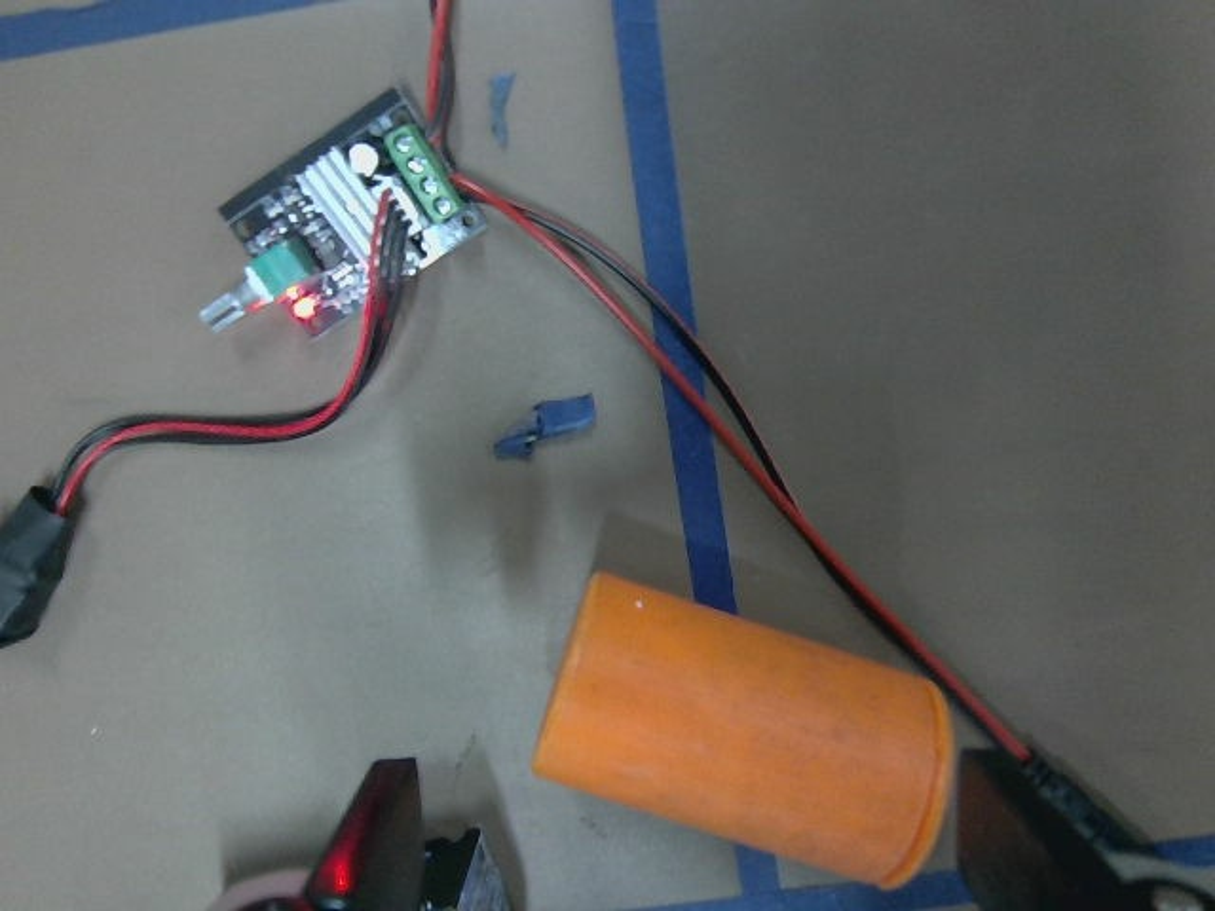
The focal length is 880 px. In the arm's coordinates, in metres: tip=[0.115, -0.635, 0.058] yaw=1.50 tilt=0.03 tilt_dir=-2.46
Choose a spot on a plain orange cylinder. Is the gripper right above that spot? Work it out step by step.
Plain orange cylinder: at (741, 729)
Where the gripper would land: (676, 733)
Gap right in the picture ≈ 0.013 m
Gap up in the picture ≈ 0.000 m
Picture right, in the arm's axes = (cos(yaw), sin(yaw)) = (cos(1.50), sin(1.50)) = (0.071, 0.997)
Picture up, in the arm's axes = (-sin(yaw), cos(yaw)) = (-0.997, 0.071)
Move = gap right × picture right + gap up × picture up = 0.013 × (0.071, 0.997) + 0.000 × (-0.997, 0.071) = (0.001, 0.013) m
Target = tip + move = (0.115, -0.635) + (0.001, 0.013) = (0.116, -0.622) m
Distance to move = √(0.001² + 0.013²) = 0.013 m
Lined up (within 0.02 m)? 0.013 < 0.02, so yes
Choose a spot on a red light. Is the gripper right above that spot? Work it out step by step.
Red light: at (306, 304)
Where the gripper would land: (676, 733)
Gap right in the picture ≈ -0.085 m
Gap up in the picture ≈ 0.090 m
Picture right, in the arm's axes = (cos(yaw), sin(yaw)) = (cos(1.50), sin(1.50)) = (0.071, 0.997)
Picture up, in the arm's axes = (-sin(yaw), cos(yaw)) = (-0.997, 0.071)
Move = gap right × picture right + gap up × picture up = -0.085 × (0.071, 0.997) + 0.090 × (-0.997, 0.071) = (-0.096, -0.078) m
Target = tip + move = (0.115, -0.635) + (-0.096, -0.078) = (0.019, -0.713) m
Distance to move = √((-0.096)² + (-0.078)²) = 0.124 m
Lined up (within 0.02 m)? 0.124 ≥ 0.02, so no
